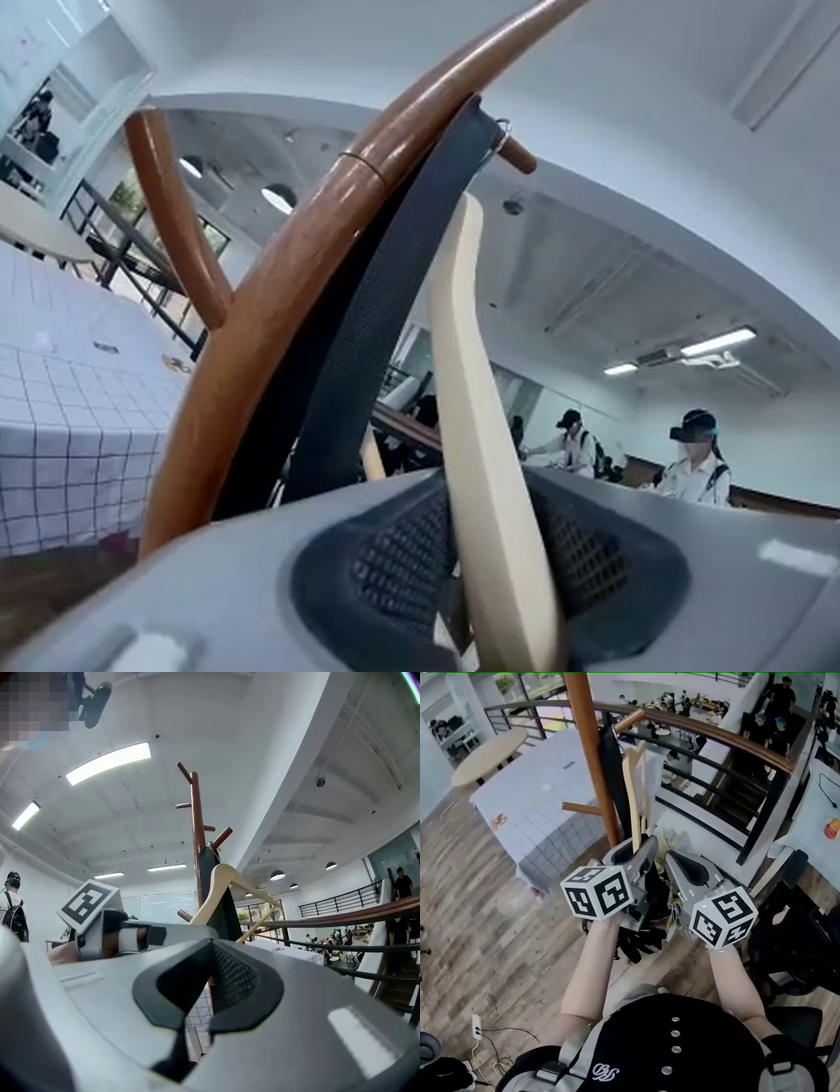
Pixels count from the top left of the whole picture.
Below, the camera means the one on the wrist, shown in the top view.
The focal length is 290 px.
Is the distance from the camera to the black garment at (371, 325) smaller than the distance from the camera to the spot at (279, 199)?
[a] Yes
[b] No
[a]
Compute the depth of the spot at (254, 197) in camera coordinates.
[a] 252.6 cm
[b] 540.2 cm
[b]
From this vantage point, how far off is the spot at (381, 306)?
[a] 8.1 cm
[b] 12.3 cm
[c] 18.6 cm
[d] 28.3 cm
[b]
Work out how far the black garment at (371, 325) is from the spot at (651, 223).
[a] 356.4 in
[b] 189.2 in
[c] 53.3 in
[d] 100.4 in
[c]
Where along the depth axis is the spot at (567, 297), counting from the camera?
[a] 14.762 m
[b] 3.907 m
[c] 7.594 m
[b]
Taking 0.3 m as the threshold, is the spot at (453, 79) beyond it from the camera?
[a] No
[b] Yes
[a]
